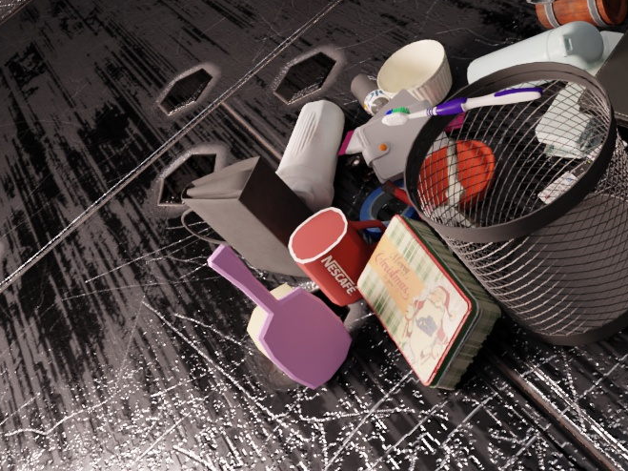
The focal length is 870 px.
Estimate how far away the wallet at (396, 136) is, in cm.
123.4
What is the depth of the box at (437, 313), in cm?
101.5
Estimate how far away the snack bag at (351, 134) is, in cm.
130.1
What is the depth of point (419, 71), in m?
1.315
